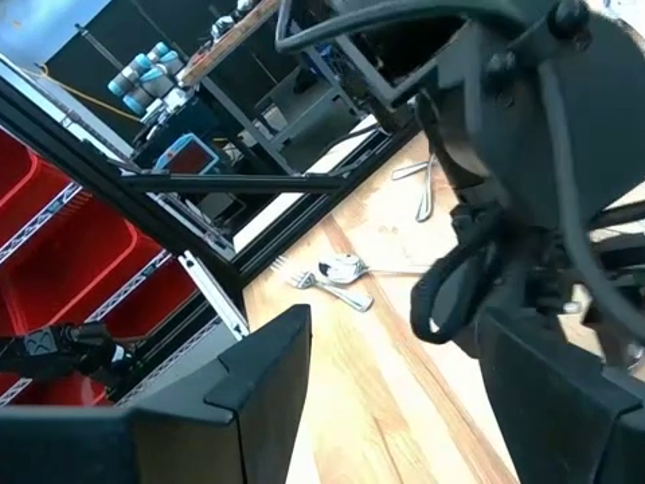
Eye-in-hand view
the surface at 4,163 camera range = 1.37 meters
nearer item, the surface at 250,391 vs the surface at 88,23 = the surface at 250,391
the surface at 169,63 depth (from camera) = 2.90 meters
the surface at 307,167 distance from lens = 2.86 meters
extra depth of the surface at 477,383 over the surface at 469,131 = 0.19 meters
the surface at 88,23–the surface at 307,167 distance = 2.43 meters
